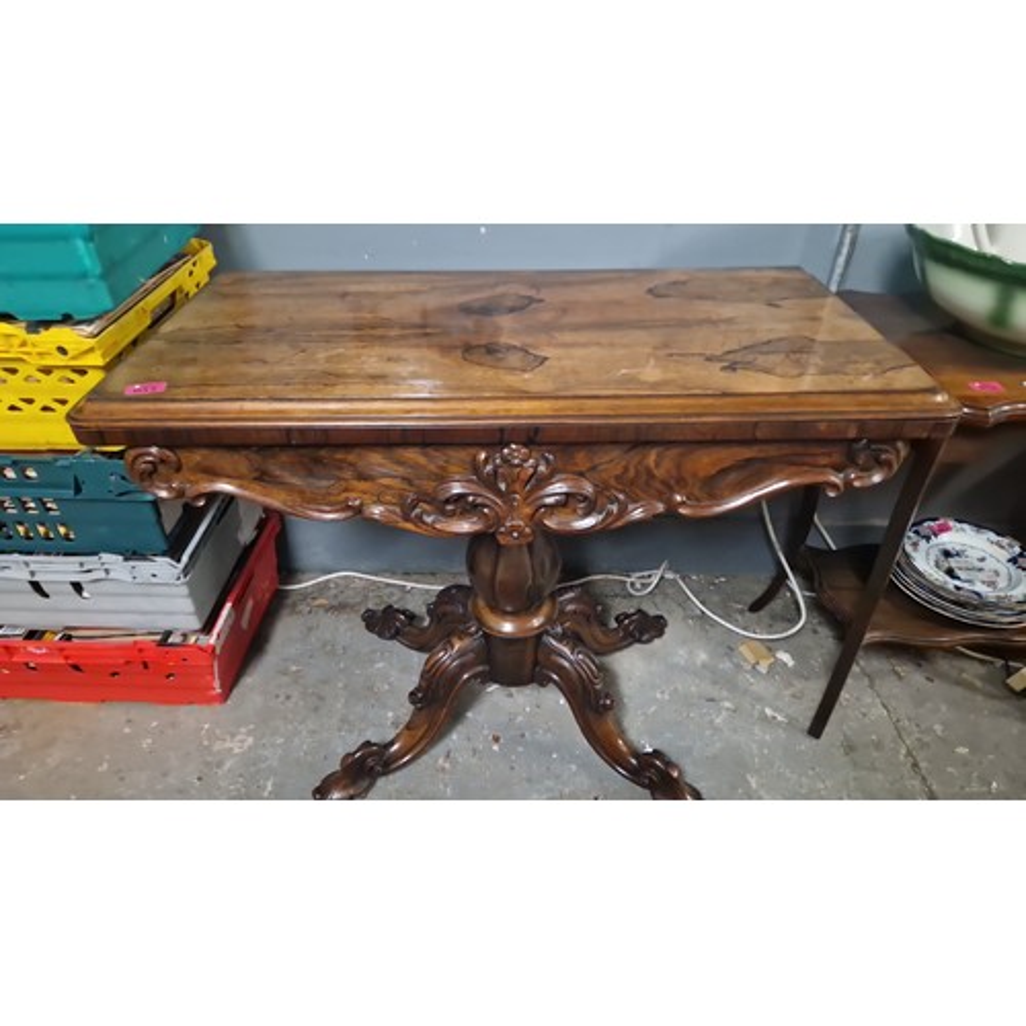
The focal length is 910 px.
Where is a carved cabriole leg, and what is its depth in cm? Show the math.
Location: (423, 719)
Opposite edges: (341, 797), (483, 637)
Apparent span = √((483 − 341)² + (797 − 637)²) = 214 px
Real span ≈ 27.9 cm
Distance from the camera = focal length × real span ÷ apparent span = 910 × 27.9 ÷ 214 = 118.6 cm
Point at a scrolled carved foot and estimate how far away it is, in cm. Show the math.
Location: (600, 719)
Opposite edges: (542, 639), (678, 799)
Apparent span = √((678 − 542)² + (799 − 639)²) = 210 px
Real span ≈ 27.3 cm
Distance from the camera = focal length × real span ÷ apparent span = 910 × 27.3 ÷ 210 = 118.3 cm
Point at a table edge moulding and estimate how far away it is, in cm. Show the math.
Location: (526, 442)
Opposite edges: (76, 429), (932, 454)
Apparent span = √((932 − 76)² + (454 − 429)²) = 856 px
Real span ≈ 83.8 cm
Distance from the camera = focal length × real span ÷ apparent span = 910 × 83.8 ÷ 856 = 89.1 cm
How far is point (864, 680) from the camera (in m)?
1.36
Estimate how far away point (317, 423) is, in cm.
82.3
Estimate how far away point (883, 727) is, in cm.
128.9
